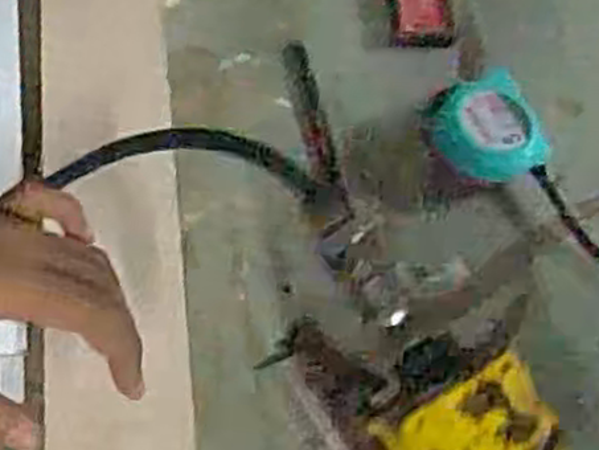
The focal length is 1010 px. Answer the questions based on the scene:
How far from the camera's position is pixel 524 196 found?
2.139ft

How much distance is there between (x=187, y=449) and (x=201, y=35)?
29.5 cm

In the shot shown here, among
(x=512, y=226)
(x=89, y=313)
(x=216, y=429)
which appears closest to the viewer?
(x=89, y=313)

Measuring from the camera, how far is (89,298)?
0.416m

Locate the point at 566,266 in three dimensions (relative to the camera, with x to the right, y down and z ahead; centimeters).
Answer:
(16.2, 2.6, 64.1)

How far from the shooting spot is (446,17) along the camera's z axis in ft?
2.312

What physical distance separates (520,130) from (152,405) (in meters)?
0.291

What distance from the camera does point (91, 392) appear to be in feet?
1.748

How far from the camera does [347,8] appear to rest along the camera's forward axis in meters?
0.701

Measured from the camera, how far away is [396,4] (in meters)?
0.701

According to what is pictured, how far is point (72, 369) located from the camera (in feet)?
1.753

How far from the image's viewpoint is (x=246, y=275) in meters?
0.599

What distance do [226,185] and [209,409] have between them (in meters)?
0.143

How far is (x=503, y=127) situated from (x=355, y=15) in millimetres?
131

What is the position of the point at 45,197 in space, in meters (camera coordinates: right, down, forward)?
(-0.113, -0.012, 0.438)

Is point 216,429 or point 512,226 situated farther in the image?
point 512,226

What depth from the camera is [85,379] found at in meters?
0.534

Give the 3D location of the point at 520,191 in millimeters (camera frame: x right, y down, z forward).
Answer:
(137, -21, 652)

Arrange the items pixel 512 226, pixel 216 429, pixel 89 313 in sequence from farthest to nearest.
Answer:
1. pixel 512 226
2. pixel 216 429
3. pixel 89 313

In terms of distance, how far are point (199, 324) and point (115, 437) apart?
8.3 centimetres

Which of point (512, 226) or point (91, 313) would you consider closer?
point (91, 313)

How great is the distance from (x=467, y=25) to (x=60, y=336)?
0.352m
